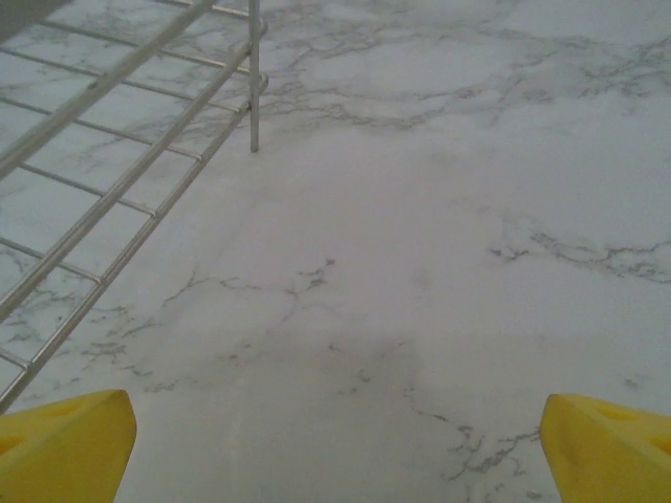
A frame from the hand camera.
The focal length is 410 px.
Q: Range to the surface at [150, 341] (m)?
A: 0.144 m
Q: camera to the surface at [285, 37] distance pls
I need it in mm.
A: 260 mm
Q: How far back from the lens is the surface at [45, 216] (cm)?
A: 17.8 cm
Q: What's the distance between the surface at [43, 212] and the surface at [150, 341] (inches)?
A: 3.4 in
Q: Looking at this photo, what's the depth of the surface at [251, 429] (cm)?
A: 12.7 cm
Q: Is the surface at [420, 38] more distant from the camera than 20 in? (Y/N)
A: N
